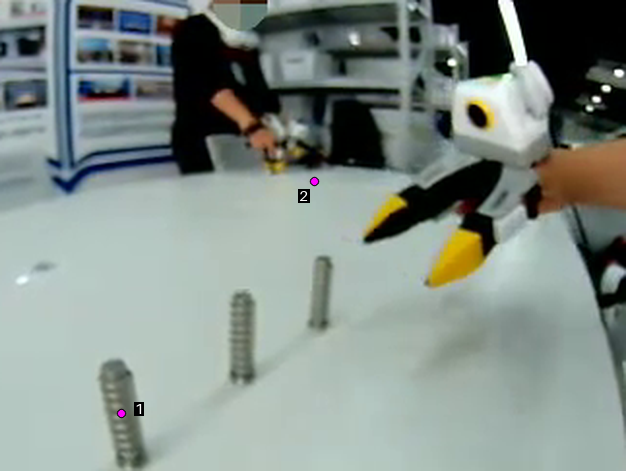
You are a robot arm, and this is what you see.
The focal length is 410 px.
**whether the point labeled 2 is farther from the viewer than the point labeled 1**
Yes

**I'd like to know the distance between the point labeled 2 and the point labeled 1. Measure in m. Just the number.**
1.14

